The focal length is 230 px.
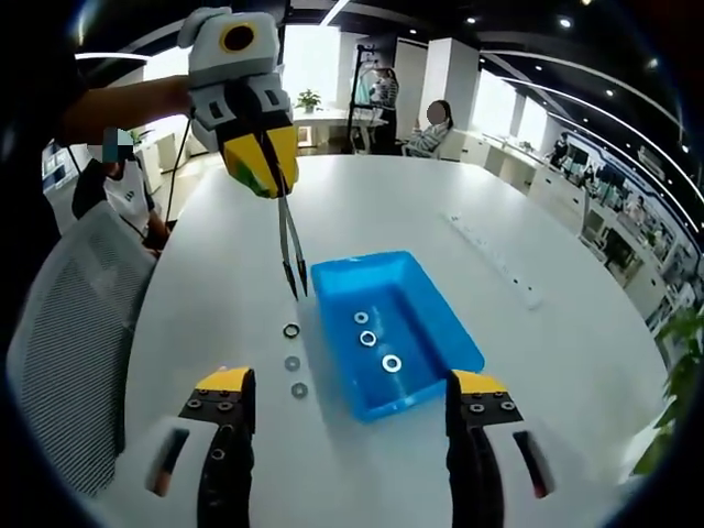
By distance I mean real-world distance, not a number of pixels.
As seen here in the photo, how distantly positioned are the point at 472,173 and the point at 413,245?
0.693m

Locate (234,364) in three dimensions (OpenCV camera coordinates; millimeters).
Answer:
(-122, 99, 204)

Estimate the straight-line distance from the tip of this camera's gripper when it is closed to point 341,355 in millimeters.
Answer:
78

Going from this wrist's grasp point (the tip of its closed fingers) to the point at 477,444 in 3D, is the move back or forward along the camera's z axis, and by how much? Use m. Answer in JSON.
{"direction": "back", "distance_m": 0.060}

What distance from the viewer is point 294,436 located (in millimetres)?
160

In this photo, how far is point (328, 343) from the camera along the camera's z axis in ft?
0.776

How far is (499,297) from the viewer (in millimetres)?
307

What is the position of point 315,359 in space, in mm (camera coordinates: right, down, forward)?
(-39, 91, 222)

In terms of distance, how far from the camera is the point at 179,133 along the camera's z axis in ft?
8.610

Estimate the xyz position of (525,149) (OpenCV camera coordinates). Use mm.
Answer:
(3737, -2613, 3528)

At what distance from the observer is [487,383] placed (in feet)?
0.369

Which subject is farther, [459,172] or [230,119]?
[459,172]

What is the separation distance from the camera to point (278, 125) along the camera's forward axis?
0.426ft

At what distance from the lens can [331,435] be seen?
0.165 meters

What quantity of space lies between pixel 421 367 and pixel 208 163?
4.098 metres

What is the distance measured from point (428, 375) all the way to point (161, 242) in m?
1.008

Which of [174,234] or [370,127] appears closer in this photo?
[174,234]

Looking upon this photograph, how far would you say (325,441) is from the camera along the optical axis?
0.525ft

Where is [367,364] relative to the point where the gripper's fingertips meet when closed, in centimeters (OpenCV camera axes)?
(1.1, 3.4, 9.4)

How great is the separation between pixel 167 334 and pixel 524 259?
0.621 metres

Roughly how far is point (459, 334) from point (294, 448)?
0.184 m

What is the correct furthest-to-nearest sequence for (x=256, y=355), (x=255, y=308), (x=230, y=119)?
(x=255, y=308)
(x=256, y=355)
(x=230, y=119)

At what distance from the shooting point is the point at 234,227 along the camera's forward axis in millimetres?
385

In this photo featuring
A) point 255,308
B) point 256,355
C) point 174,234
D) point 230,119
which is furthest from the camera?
point 174,234

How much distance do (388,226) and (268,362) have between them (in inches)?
12.29

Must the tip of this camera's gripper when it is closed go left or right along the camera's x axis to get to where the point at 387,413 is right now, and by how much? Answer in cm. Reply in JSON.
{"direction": "right", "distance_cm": 2.0}

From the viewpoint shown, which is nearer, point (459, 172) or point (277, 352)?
point (277, 352)
